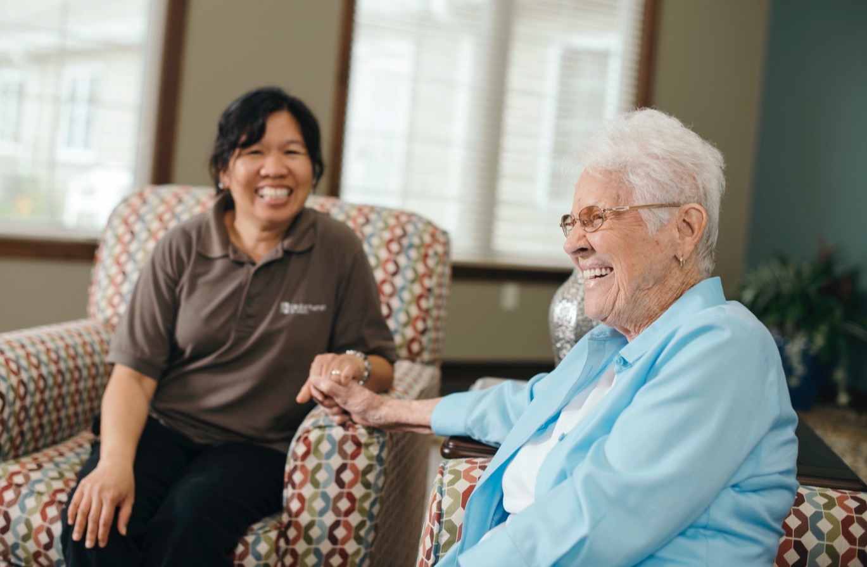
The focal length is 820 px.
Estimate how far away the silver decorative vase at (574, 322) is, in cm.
152.8
